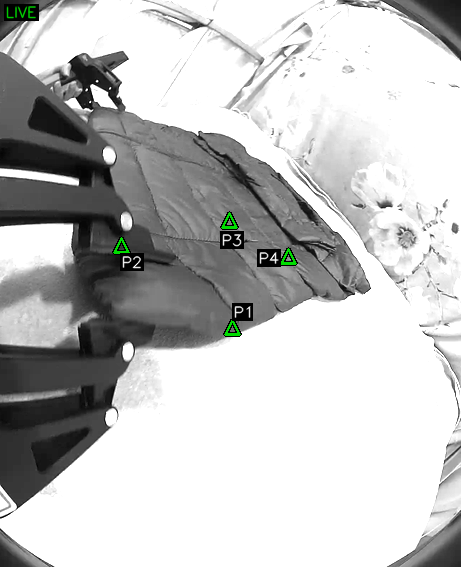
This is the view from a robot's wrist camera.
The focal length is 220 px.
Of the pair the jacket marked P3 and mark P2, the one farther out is the jacket marked P3.
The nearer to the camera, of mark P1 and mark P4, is mark P1.
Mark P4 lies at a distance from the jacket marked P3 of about 7 centimeters.
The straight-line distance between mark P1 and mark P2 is 8 centimeters.
